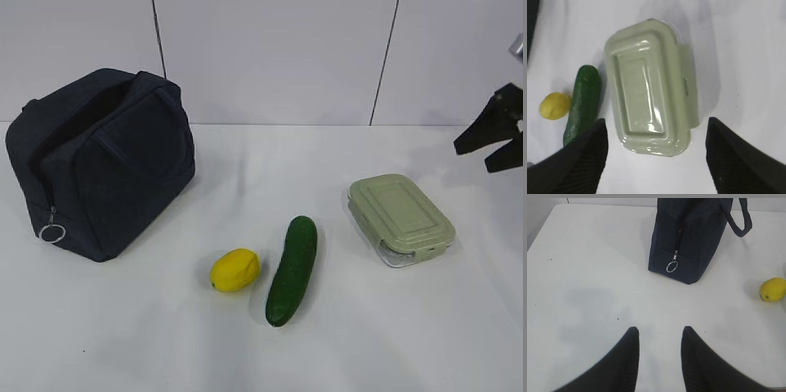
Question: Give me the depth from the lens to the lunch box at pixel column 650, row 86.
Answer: approximately 9in

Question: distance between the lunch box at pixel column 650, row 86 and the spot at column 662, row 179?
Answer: approximately 6in

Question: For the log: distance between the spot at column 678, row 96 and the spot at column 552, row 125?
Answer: approximately 15in

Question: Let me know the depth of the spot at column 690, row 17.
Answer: approximately 9in

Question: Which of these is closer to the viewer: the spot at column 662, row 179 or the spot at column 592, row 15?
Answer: the spot at column 662, row 179

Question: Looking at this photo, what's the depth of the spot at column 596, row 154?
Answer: approximately 4in

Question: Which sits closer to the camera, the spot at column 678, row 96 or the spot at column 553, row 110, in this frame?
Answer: the spot at column 678, row 96

